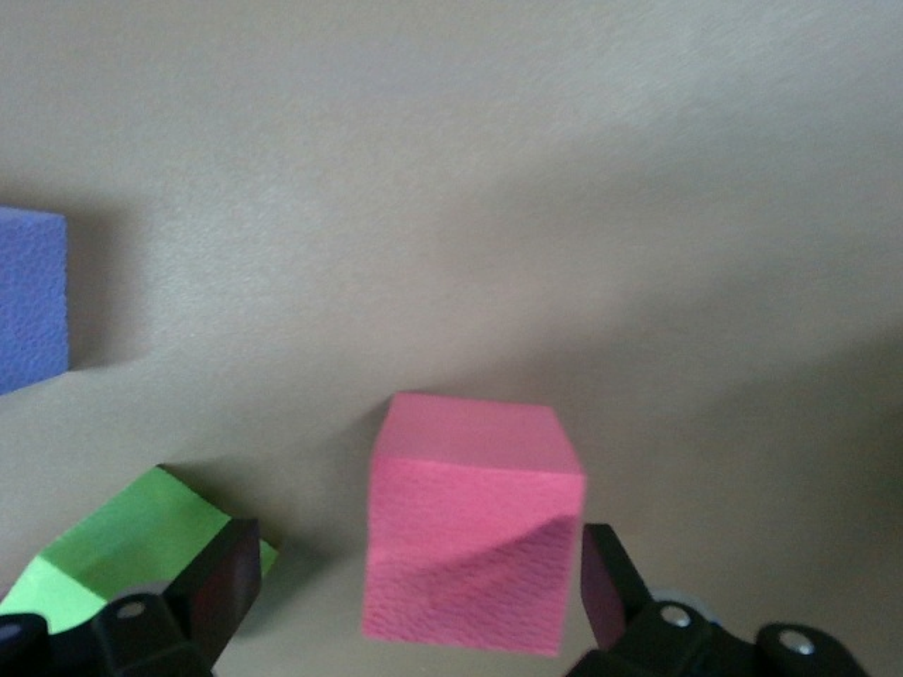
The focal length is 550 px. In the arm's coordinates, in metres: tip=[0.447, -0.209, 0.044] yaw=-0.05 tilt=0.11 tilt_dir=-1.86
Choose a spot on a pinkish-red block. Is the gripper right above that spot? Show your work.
Pinkish-red block: pixel (474, 542)
Going straight down, the gripper lands at: (421, 551)
Gap right in the image ≈ 0.017 m
Gap up in the image ≈ 0.008 m
Image right, in the arm's axes = (cos(yaw), sin(yaw)) = (cos(-0.05), sin(-0.05)) = (0.999, -0.050)
Image up, in the arm's axes = (-sin(yaw), cos(yaw)) = (0.050, 0.999)
Move = gap right · image right + gap up · image up = 0.017 · (0.999, -0.050) + 0.008 · (0.050, 0.999) = (0.017, 0.007) m
Goal = tip + move = (0.447, -0.209) + (0.017, 0.007) = (0.464, -0.202) m
Length of the move = √(0.017² + 0.007²) = 0.018 m
Lined up (within 0.02 m)? 0.018 < 0.02, so yes
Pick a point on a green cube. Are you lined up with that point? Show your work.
Green cube: pixel (120, 542)
Going straight down, the gripper lands at: (421, 551)
Gap right in the image ≈ -0.100 m
Gap up in the image ≈ -0.004 m
Image right, in the arm's axes = (cos(yaw), sin(yaw)) = (cos(-0.05), sin(-0.05)) = (0.999, -0.050)
Image up, in the arm's axes = (-sin(yaw), cos(yaw)) = (0.050, 0.999)
Move = gap right · image right + gap up · image up = -0.100 · (0.999, -0.050) + (-0.004) · (0.050, 0.999) = (-0.100, 0.001) m
Goal = tip + move = (0.447, -0.209) + (-0.100, 0.001) = (0.347, -0.208) m
Length of the move = √((-0.100)² + 0.001²) = 0.100 m
Lined up (within 0.02 m)? 0.100 ≥ 0.02, so no
